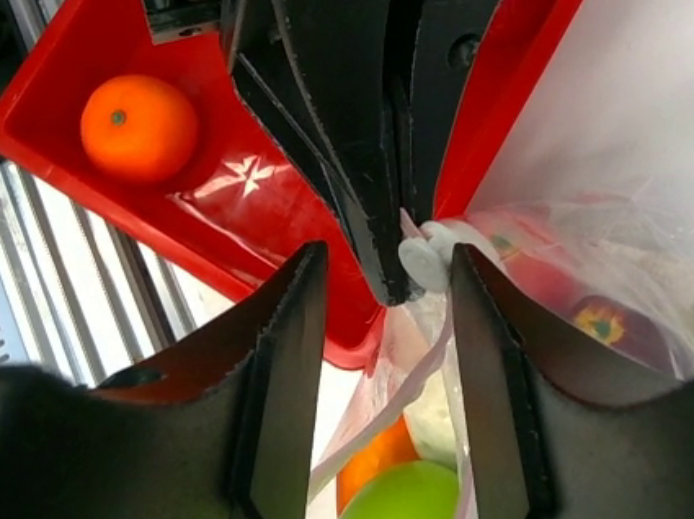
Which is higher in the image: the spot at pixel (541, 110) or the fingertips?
the spot at pixel (541, 110)
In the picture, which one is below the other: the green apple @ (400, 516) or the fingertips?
the green apple @ (400, 516)
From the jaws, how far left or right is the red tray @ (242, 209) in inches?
left: 4.1
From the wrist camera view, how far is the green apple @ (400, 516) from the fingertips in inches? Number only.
5.3
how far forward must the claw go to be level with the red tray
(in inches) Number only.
7.5
